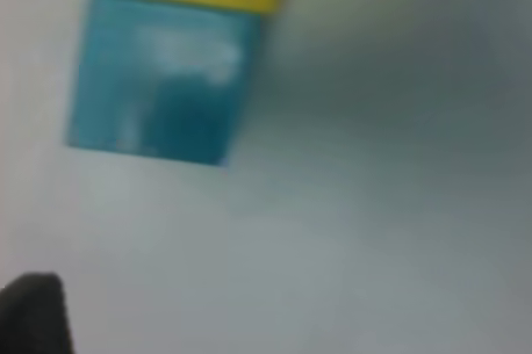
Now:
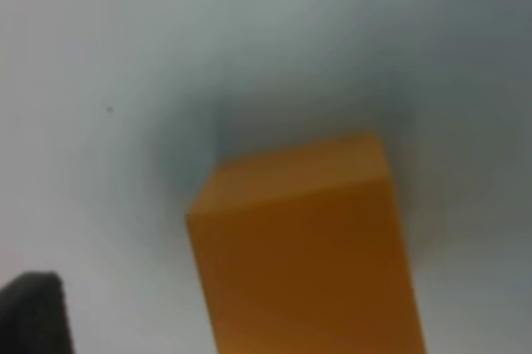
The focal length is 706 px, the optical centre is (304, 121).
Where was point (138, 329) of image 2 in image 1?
out of view
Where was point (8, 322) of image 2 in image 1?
on the gripper
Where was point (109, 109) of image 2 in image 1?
out of view
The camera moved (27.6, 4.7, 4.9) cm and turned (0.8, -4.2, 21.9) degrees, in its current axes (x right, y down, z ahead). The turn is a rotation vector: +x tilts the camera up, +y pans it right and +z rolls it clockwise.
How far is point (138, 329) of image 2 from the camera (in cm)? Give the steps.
In image 1: out of view, so can't triangulate
Depth ≈ 16.9 cm
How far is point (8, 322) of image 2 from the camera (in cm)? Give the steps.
In image 1: it moves with the camera, so can't triangulate
Depth ≈ 9.9 cm
